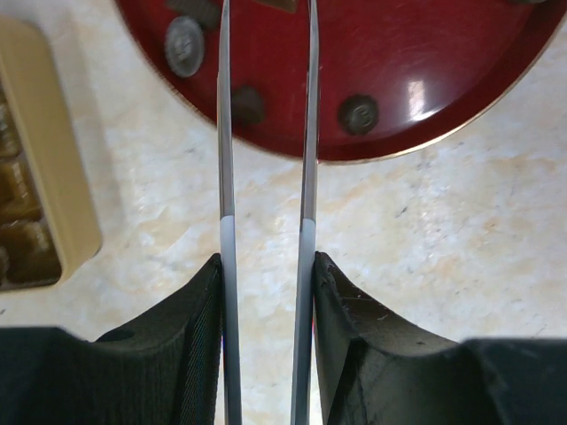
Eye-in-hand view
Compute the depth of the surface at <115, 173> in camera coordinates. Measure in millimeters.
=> Somewhere near 291 mm.
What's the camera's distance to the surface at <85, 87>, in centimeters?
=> Approximately 27.2 cm.
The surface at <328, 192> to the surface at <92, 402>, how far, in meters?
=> Roughly 0.267 m in a straight line.
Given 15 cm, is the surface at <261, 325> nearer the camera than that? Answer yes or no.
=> No
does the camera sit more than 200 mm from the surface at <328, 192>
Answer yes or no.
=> Yes
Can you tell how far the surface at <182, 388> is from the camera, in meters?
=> It's about 0.067 m away.
